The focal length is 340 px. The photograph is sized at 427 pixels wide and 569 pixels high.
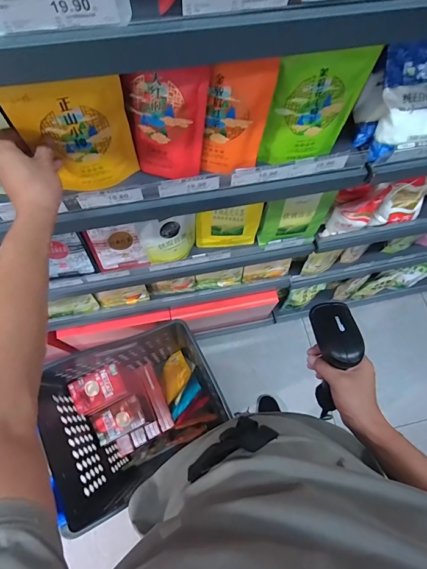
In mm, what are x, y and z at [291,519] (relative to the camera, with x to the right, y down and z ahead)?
(67, 201, 289)

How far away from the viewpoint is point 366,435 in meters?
0.46

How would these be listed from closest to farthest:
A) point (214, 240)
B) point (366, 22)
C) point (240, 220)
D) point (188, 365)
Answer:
1. point (366, 22)
2. point (240, 220)
3. point (214, 240)
4. point (188, 365)

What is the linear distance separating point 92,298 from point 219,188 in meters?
0.59

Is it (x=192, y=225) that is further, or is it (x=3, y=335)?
(x=192, y=225)

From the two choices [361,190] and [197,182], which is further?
[361,190]

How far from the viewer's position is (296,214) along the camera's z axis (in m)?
0.77

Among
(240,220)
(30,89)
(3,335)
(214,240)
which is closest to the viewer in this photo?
(3,335)

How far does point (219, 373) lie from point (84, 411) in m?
0.62

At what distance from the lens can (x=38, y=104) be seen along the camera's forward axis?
41.5 centimetres

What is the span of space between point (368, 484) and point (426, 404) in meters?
1.51

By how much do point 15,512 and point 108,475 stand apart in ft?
3.11

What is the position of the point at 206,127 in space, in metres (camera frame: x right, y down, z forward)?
(-0.011, -0.237, 0.511)

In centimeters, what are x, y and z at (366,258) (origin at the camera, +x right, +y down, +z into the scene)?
(52.9, -8.9, 117.0)

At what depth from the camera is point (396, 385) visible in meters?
1.59

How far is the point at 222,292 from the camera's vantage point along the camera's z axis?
44.02 inches

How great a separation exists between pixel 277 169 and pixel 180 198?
0.17 metres

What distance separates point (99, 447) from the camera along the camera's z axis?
3.440ft

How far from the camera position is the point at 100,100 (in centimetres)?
43.8

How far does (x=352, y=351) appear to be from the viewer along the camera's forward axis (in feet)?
1.56

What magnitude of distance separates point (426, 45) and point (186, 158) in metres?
0.39

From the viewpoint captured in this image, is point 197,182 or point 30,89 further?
point 197,182

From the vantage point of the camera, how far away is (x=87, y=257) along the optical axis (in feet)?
2.55
